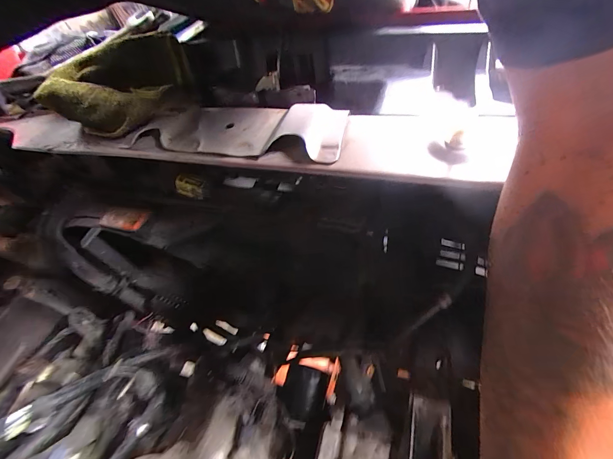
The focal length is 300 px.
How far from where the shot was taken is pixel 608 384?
0.090m

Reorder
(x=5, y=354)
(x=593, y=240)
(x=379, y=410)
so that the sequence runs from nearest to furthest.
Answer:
(x=593, y=240) → (x=379, y=410) → (x=5, y=354)

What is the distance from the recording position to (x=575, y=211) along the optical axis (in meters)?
0.108

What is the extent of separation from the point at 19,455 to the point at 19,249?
0.888ft

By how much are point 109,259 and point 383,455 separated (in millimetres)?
406

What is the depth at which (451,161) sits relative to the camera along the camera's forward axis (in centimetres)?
18.5

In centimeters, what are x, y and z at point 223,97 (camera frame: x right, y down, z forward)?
(-8.5, -13.5, 30.8)

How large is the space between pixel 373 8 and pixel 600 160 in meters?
0.265

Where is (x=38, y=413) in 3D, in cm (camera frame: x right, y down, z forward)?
(-23.0, 15.8, 25.9)

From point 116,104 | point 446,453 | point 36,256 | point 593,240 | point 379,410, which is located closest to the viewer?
point 593,240

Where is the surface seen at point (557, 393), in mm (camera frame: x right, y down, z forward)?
(81, 53, 97)

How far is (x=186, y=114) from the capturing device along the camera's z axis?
267 millimetres

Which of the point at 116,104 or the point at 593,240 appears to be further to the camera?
the point at 116,104

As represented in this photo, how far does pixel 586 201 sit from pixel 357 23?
0.278 meters

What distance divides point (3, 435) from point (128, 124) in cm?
26.9

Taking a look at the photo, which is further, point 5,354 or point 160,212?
point 5,354

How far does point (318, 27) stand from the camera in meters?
0.317

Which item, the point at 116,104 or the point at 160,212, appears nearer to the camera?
the point at 116,104

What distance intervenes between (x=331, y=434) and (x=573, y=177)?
36.6cm

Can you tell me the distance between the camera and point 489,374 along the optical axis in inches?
5.30

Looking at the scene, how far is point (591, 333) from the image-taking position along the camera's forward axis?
9.4 cm

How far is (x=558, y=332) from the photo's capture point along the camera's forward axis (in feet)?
0.332

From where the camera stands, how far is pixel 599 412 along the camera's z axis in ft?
0.297
